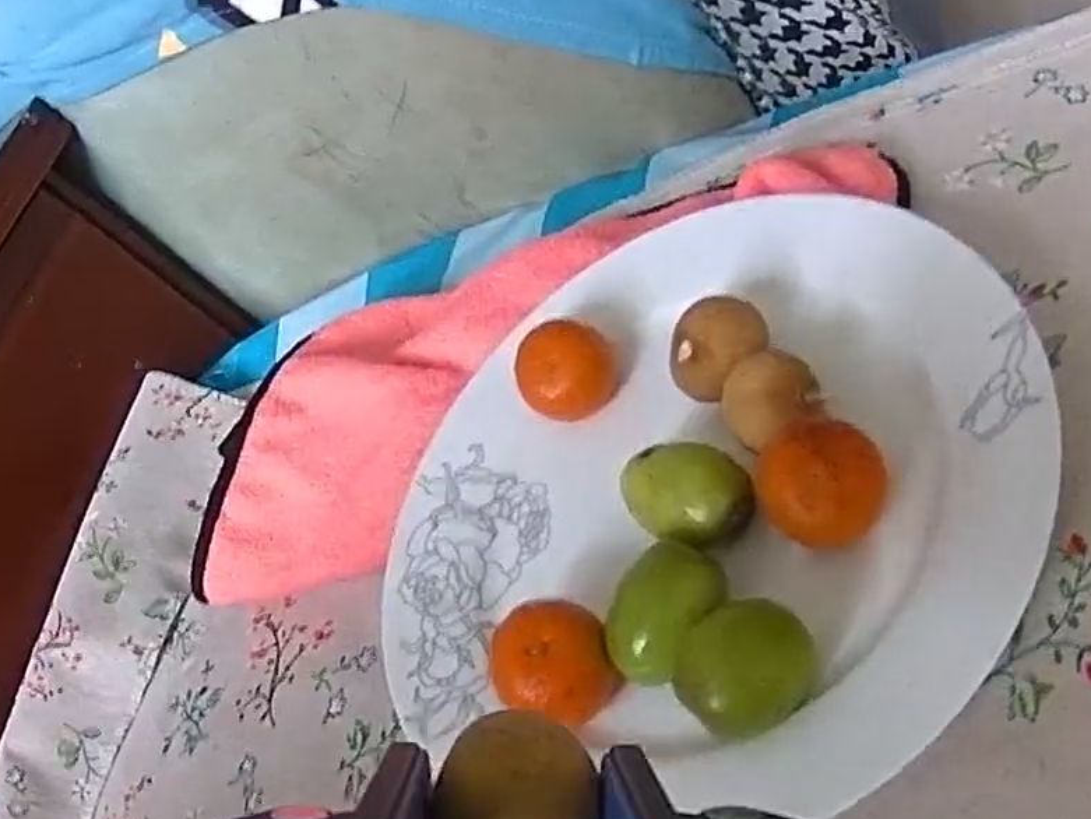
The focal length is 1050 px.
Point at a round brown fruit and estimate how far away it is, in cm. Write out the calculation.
Position in the image: (720, 331)
Edge pixels: (676, 383), (749, 302)
Apparent size = √((749 − 676)² + (383 − 302)²) = 109 px
Real size ≈ 3.0 cm
Distance = focal length × real size / apparent size = 1050 × 3.0 / 109 = 28.9 cm
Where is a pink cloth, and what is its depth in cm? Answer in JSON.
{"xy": [340, 426], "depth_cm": 38.9}
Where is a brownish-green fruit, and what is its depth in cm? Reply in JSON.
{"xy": [518, 786], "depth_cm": 12.9}
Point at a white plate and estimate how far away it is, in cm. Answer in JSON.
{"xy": [922, 344], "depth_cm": 25.7}
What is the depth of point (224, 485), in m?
0.41
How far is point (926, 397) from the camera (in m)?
0.25
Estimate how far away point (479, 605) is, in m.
0.31
